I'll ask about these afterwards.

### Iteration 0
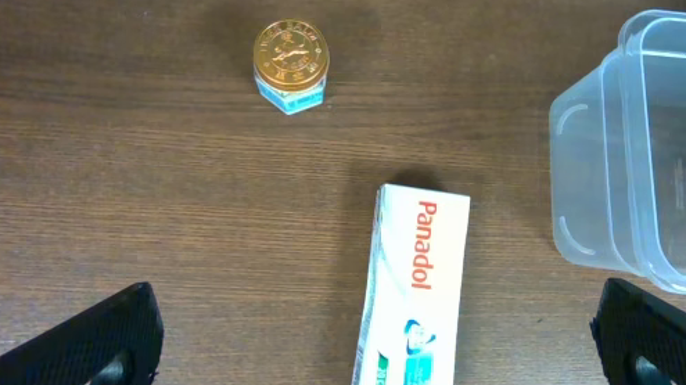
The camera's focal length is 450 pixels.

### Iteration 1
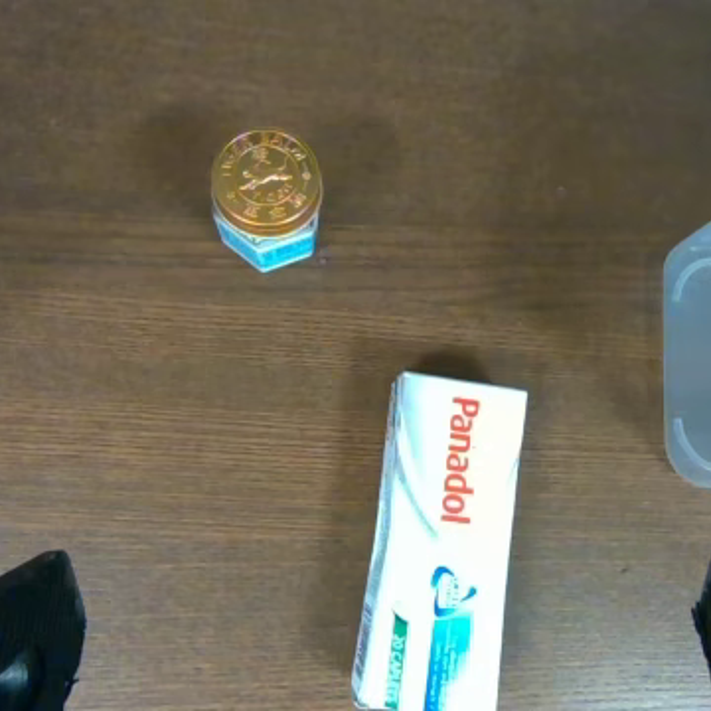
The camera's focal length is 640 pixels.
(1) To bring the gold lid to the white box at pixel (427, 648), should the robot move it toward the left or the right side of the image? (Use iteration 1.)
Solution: right
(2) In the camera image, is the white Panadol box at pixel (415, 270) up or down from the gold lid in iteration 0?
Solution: down
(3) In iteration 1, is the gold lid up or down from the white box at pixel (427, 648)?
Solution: up
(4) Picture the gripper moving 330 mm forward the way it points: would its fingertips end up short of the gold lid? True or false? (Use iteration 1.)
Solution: false
